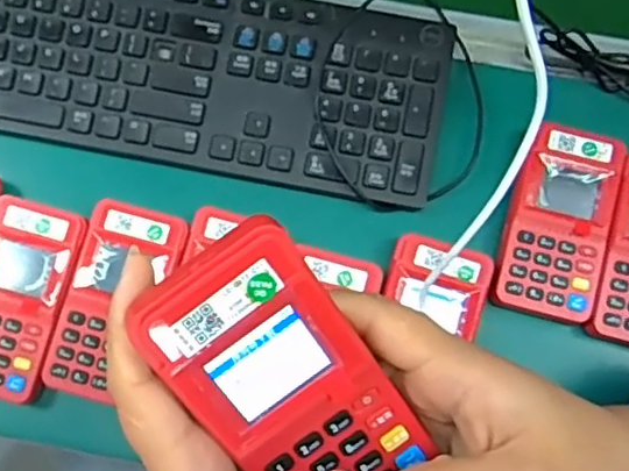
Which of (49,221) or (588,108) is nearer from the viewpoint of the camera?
(49,221)

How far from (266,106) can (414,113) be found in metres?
0.095

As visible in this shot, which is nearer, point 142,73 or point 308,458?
point 308,458

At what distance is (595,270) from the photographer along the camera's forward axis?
17.38 inches

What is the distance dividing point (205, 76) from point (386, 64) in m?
0.117

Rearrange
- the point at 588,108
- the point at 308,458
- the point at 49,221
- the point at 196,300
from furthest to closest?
the point at 588,108, the point at 49,221, the point at 308,458, the point at 196,300

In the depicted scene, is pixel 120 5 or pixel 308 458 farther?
pixel 120 5

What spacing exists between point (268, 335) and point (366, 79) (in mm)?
271

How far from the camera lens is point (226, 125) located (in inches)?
18.24

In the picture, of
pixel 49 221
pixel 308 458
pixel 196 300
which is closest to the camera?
pixel 196 300

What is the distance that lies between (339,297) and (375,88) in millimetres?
240

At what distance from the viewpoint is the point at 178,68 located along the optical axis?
46.7cm

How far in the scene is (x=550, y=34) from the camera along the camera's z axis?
18.34 inches

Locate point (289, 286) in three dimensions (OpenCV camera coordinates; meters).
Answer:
(-0.008, 0.017, 0.230)

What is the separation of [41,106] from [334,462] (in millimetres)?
325

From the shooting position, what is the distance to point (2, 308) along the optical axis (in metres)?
0.427

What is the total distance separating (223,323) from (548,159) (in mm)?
294

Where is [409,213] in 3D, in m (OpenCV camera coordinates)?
(0.062, -0.014, 0.471)

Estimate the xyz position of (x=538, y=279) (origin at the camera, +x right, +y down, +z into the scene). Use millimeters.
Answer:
(137, 28, 441)

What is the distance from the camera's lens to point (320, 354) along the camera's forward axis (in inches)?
9.63

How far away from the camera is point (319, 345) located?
0.243 meters

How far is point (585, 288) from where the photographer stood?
1.439 ft

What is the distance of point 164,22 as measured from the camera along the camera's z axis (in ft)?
1.552
